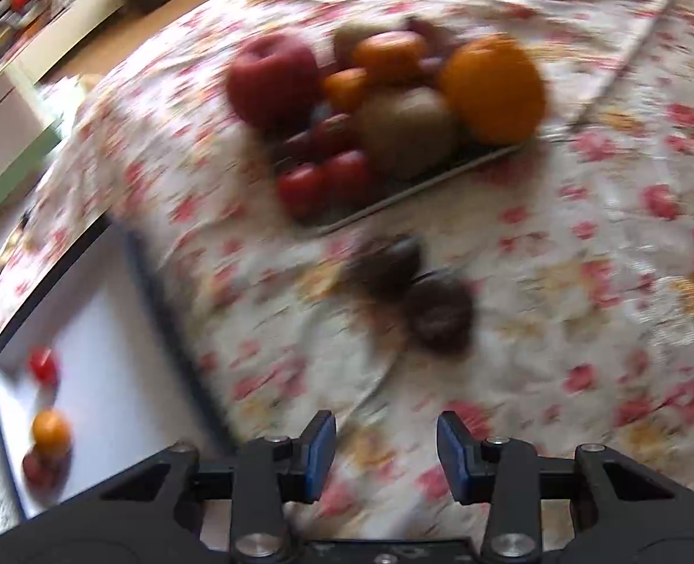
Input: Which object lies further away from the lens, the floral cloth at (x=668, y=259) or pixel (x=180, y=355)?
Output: Pixel (x=180, y=355)
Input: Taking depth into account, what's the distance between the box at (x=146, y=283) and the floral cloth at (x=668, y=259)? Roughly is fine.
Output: Around 33 centimeters
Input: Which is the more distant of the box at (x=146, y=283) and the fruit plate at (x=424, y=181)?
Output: The box
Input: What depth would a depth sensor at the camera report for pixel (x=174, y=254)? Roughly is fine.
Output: Around 29 centimeters
